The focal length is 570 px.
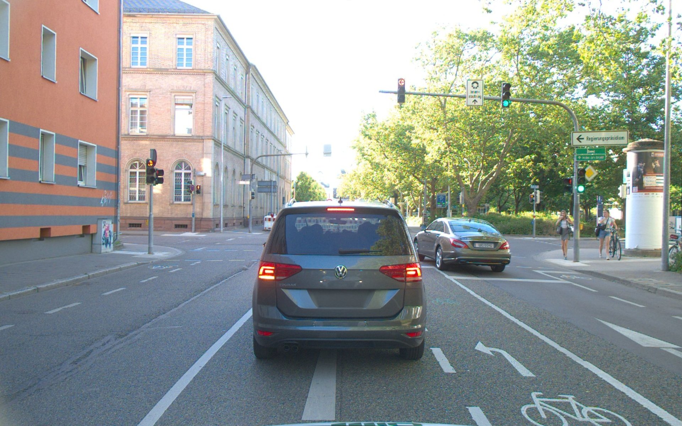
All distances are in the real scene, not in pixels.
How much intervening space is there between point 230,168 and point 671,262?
110 feet

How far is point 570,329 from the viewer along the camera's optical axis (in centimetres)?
795

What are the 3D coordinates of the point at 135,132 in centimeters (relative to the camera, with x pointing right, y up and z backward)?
(-1418, 496, -3847)

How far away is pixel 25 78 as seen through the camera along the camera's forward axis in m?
14.7

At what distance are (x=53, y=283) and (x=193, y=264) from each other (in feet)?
16.6

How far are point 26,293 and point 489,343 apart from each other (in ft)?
28.3

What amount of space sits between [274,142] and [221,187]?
28.1 metres

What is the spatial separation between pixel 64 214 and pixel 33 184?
1836mm

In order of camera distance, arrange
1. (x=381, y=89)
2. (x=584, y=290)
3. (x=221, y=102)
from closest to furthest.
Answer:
(x=584, y=290), (x=381, y=89), (x=221, y=102)

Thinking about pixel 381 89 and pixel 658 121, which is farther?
pixel 658 121

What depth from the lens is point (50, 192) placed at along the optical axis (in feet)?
52.5

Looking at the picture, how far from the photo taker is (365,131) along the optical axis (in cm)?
6383

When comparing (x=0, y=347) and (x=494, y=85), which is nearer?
(x=0, y=347)

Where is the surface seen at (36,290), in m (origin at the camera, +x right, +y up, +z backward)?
(-5.98, -1.49, -11.06)

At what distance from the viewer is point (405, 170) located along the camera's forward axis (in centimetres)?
6204

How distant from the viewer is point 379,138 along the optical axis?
64.3 m

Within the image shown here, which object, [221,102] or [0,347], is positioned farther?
[221,102]

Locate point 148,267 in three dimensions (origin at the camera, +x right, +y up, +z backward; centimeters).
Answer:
(-547, -154, -1586)

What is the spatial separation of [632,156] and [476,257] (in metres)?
10.8

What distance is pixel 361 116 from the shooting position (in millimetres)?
64813

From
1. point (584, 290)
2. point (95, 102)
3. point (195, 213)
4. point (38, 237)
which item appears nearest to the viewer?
point (584, 290)

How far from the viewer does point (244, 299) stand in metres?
10.0

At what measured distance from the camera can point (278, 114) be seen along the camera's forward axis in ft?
235
